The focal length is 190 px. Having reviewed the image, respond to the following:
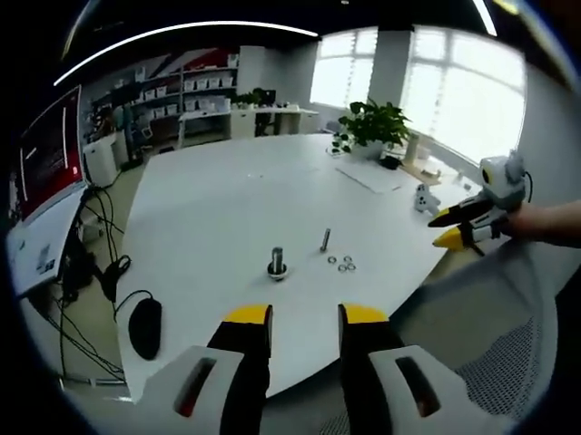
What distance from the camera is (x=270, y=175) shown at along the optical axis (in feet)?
2.240

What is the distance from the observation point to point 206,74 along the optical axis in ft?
10.766

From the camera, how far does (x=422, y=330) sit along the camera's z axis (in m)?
0.262

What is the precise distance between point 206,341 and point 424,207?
0.733 metres

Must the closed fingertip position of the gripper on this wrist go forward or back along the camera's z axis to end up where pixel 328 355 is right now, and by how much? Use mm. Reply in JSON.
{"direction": "forward", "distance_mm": 110}

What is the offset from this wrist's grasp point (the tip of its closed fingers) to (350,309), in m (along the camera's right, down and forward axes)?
(0.029, -0.003, -0.031)

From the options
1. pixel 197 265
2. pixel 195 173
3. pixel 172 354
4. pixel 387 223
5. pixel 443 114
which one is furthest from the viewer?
pixel 443 114

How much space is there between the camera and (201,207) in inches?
19.05

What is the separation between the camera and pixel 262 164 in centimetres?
76.3

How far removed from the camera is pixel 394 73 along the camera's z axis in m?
1.921

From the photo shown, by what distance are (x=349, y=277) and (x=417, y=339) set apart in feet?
0.612

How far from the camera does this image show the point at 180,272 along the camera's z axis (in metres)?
0.312

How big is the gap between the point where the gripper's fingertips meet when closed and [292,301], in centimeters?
20.4

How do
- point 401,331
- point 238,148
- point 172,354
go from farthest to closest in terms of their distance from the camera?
point 238,148 → point 401,331 → point 172,354

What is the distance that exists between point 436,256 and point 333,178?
0.462m

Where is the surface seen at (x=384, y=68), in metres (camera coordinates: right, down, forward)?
(1.219, -2.270, 1.988)

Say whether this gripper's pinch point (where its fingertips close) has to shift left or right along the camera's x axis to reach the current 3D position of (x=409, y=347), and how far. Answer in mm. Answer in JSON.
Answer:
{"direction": "right", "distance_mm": 45}

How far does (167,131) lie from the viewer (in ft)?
11.583

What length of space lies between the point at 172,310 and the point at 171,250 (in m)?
0.149

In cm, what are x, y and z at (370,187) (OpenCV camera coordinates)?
(26.4, -13.0, 70.4)

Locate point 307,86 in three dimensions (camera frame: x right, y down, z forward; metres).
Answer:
(0.110, -3.079, 3.625)

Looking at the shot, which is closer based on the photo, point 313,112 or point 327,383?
point 327,383

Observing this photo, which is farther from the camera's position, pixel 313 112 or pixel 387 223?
pixel 313 112

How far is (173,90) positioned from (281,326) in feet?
17.647

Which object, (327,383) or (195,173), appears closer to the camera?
(327,383)

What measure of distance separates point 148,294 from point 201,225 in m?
0.219

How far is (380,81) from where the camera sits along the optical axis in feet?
7.026
